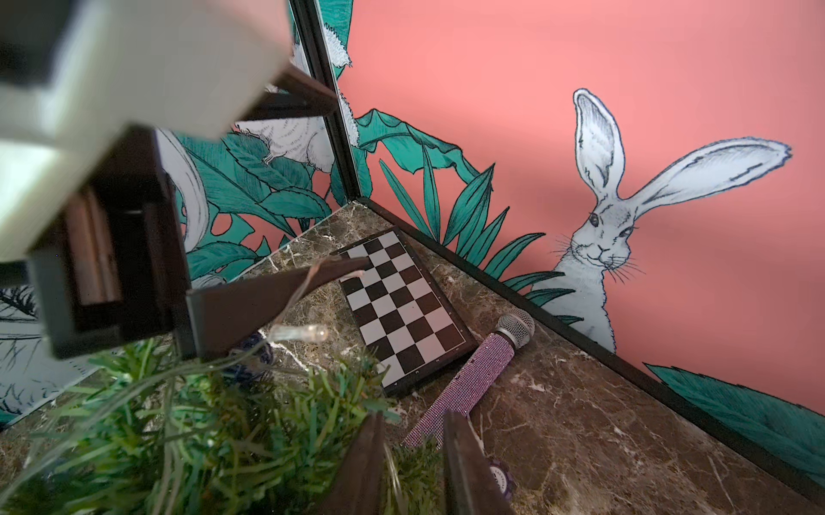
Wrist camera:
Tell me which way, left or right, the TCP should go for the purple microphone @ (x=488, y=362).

Right.

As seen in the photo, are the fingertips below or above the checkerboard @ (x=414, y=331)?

Below.

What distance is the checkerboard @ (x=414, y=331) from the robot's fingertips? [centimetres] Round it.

33 centimeters.

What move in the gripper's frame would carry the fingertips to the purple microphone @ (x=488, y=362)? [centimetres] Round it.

10 centimeters right, then 19 centimeters down, then 22 centimeters forward.

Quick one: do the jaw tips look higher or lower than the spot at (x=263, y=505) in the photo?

Higher.

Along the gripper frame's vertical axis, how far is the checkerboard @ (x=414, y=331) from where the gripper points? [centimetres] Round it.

19 centimeters down.

